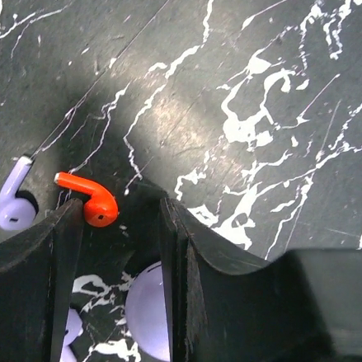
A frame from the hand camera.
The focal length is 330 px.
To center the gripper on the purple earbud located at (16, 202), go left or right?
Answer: I'm going with left.
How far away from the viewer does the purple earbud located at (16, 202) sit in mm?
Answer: Estimated at 142 mm.
